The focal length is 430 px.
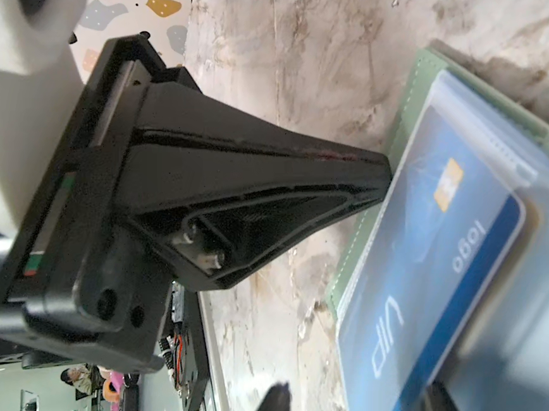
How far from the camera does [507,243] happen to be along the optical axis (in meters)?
0.080

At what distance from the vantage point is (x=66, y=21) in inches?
3.77

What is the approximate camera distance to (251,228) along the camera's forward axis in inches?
6.59

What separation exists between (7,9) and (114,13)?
0.561 metres

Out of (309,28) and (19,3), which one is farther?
(309,28)

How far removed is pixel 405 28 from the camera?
13.9 centimetres

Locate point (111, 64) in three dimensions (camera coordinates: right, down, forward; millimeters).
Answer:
(-56, -48, 161)

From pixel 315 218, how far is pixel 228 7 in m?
0.272

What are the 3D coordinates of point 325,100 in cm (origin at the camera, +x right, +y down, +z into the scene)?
(2.4, -4.6, 19.5)

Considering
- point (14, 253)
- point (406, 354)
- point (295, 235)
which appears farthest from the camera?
point (295, 235)

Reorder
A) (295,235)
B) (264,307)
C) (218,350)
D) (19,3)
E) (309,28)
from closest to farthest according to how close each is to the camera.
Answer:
1. (19,3)
2. (295,235)
3. (309,28)
4. (264,307)
5. (218,350)

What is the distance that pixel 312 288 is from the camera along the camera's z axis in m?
0.204

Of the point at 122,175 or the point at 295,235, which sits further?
the point at 295,235

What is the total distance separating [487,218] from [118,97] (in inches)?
4.86

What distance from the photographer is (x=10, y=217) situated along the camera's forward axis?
5.12 inches

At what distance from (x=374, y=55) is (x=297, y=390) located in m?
0.154

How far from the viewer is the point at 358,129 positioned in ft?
0.550

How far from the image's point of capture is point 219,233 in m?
0.156

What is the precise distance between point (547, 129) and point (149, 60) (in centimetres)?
14.1

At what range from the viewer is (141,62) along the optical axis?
0.168m

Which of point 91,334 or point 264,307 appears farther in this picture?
point 264,307

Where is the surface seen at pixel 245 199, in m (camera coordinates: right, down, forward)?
(-0.008, -0.002, 0.133)
